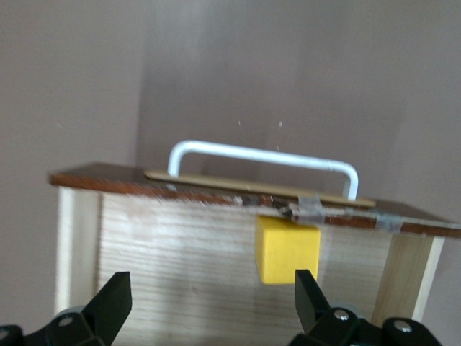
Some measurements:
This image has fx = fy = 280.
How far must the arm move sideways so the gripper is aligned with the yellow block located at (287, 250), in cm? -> About 5.4 centimetres right.
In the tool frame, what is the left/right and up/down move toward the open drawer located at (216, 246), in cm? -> Go 0.4 centimetres left and 2.7 centimetres down.
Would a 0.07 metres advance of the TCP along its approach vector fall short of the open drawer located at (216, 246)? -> Yes.
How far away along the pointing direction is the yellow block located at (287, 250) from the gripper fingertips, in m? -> 0.053 metres.
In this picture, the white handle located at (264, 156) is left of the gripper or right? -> Looks like right.
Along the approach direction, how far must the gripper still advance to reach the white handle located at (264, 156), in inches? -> Around 3.1 inches to go.
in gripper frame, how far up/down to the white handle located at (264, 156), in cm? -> Go 6.6 centimetres up.
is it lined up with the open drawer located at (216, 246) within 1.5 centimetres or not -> No.
